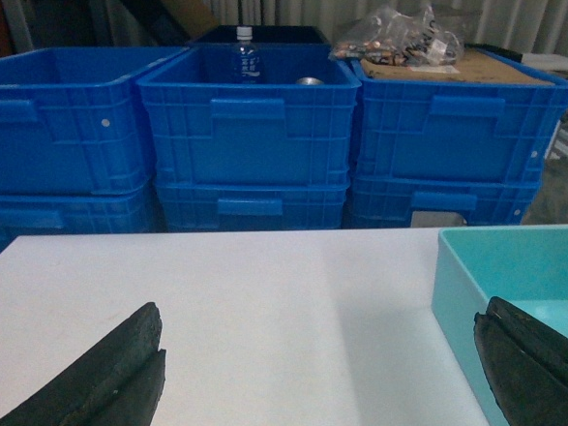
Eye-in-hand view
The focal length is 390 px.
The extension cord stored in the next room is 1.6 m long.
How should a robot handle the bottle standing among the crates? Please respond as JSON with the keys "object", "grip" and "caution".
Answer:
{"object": "bottle", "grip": "close the fingers gently around the body and keep it upright", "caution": "avoid squeezing hard, as the bottle may deform"}
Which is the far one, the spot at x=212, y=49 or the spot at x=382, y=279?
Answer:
the spot at x=212, y=49
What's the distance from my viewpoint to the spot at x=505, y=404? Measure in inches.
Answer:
3.7 inches
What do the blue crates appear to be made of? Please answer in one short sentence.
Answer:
The blue crates appear to be made of plastic.
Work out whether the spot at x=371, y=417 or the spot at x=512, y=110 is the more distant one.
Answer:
the spot at x=512, y=110
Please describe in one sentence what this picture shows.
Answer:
The picture shows a white work surface with part of a teal container at the right, dark gripper fingers at the lower edges, and stacked blue crates behind, some with items in or on top of them.
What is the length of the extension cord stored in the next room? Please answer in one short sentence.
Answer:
The extension cord is 1.6 m long.
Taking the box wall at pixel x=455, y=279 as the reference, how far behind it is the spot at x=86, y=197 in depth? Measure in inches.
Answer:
8.2 inches
